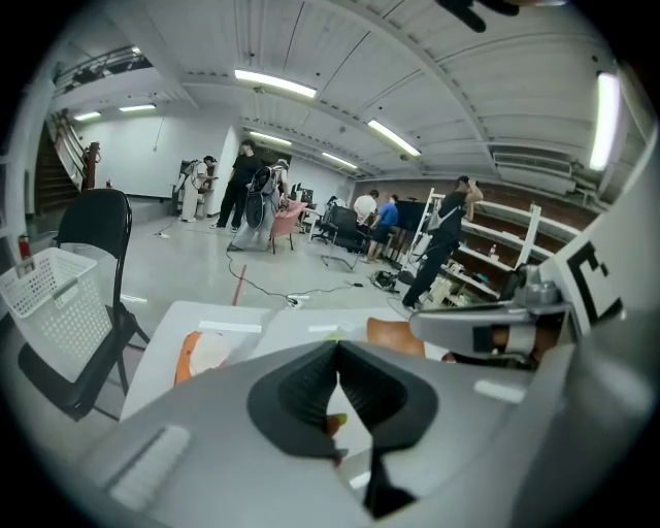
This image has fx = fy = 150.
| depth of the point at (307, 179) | 4.92 metres |
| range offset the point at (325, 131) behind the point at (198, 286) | 2.27 metres |
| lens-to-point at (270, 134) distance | 3.45 metres |
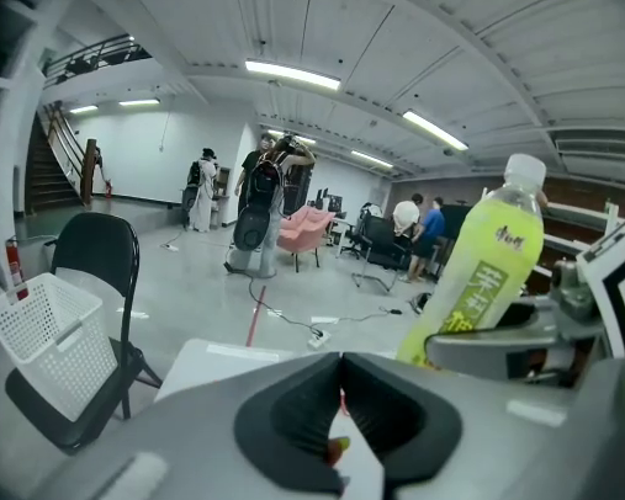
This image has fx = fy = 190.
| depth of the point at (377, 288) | 2.41 metres |
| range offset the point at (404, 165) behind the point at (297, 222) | 1.85 metres |
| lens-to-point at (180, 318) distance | 1.16 metres |
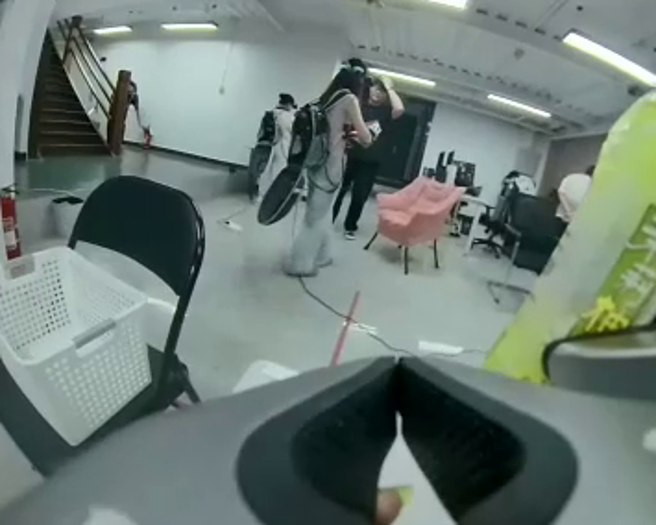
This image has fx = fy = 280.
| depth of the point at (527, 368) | 0.12 metres |
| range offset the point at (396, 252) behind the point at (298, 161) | 1.12 metres |
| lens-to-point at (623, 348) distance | 0.07 metres |
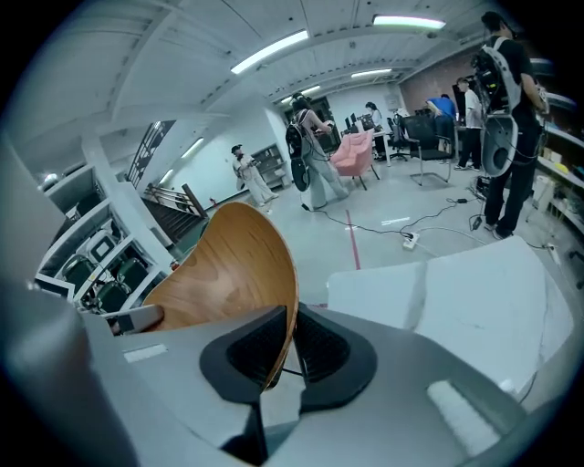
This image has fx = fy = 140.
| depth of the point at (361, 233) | 1.27 metres |
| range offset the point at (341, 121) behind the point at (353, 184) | 2.05 metres |
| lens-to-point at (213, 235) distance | 0.21 metres |
